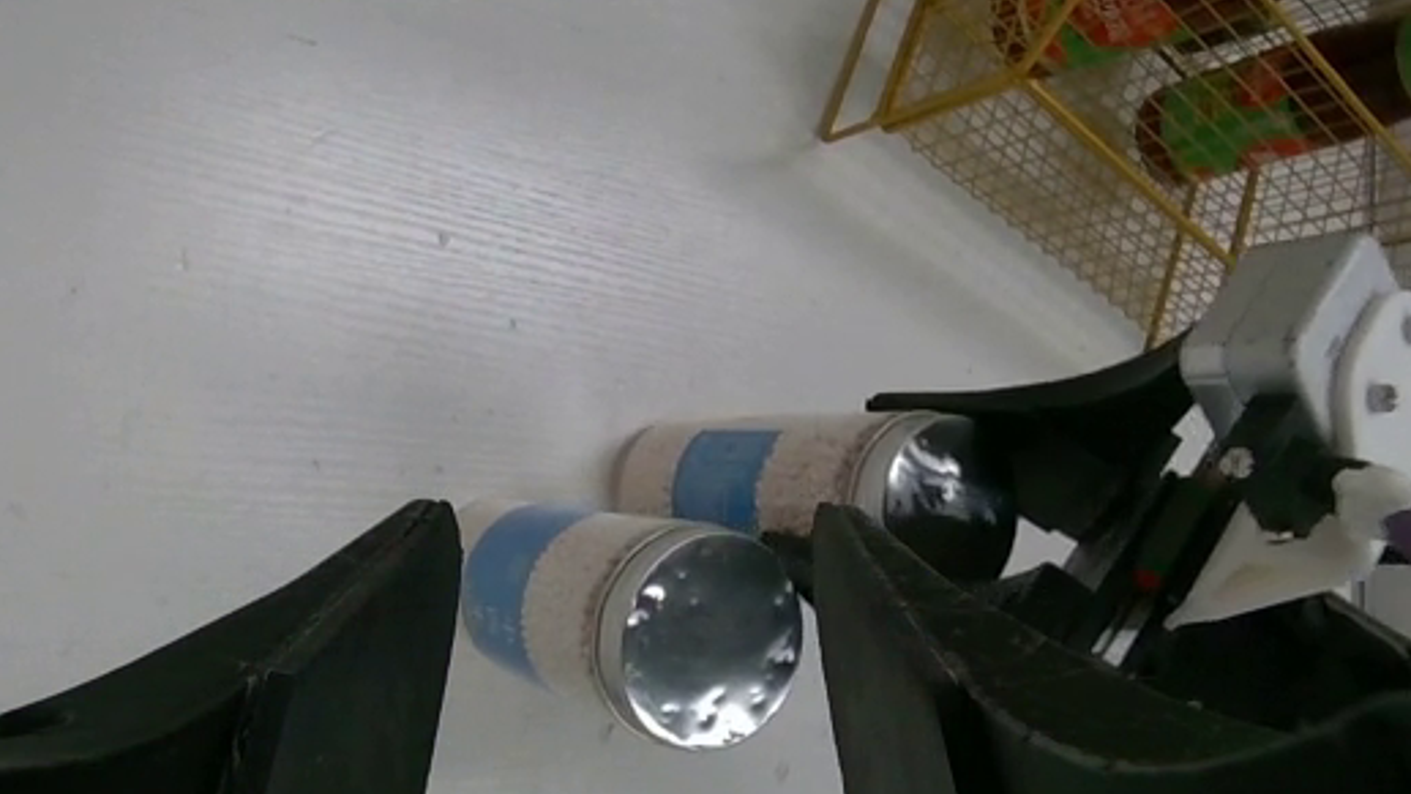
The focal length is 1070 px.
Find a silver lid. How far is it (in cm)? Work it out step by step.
Location: (702, 612)
Edge pixels: (665, 740), (733, 536)
Span in the image = √((733 − 665)² + (740 − 536)²) = 215 px
Actual span ≈ 5.4 cm
Distance from the camera = focal length × actual span / span in the image = 1070 × 5.4 / 215 = 26.9 cm
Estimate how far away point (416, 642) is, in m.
0.125
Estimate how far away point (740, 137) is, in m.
0.464
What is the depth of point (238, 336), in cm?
35.7
